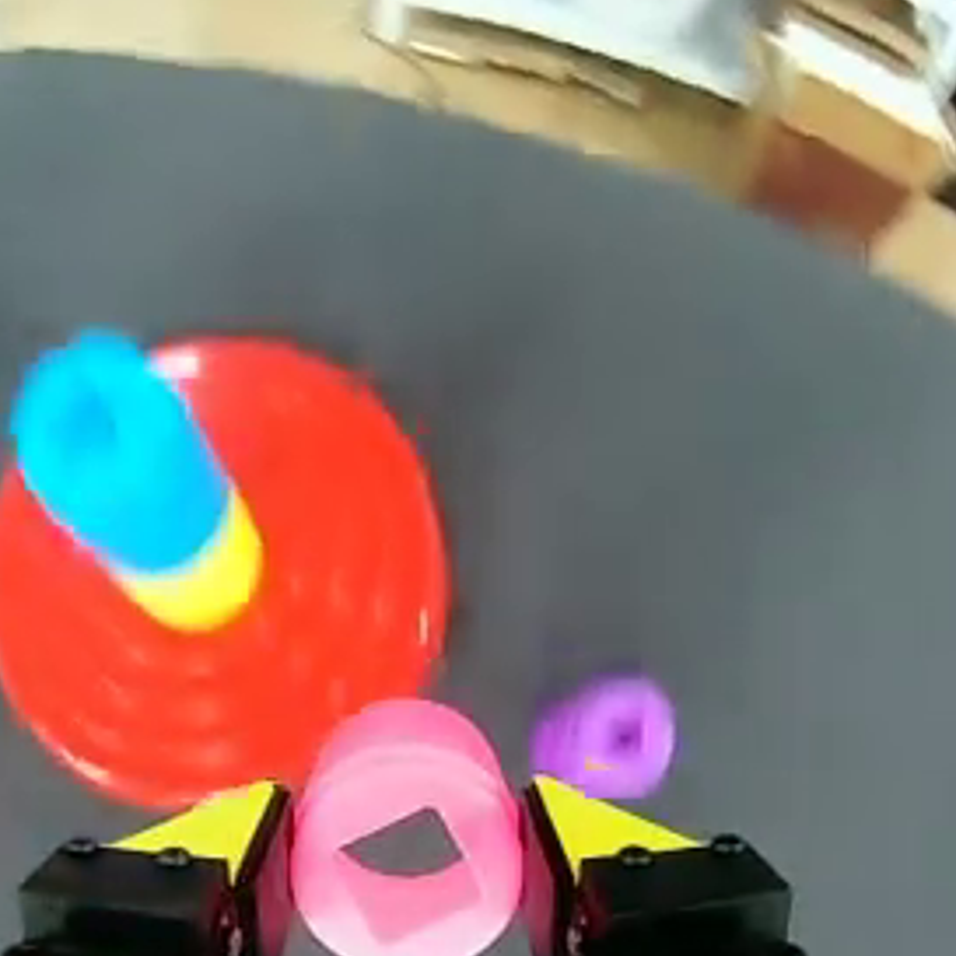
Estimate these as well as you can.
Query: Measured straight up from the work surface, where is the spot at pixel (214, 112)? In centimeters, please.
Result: 0.0 cm
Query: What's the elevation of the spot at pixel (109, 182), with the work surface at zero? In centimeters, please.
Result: 0.0 cm
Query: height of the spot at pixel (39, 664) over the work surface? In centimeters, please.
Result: 2.5 cm
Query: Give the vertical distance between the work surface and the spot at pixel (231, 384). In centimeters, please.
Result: 2.5 cm
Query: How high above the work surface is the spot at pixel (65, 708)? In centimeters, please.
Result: 2.5 cm
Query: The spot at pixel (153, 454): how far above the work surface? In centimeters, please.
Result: 11.6 cm
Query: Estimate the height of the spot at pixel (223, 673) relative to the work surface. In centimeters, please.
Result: 2.6 cm
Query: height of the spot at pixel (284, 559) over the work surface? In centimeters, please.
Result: 2.5 cm
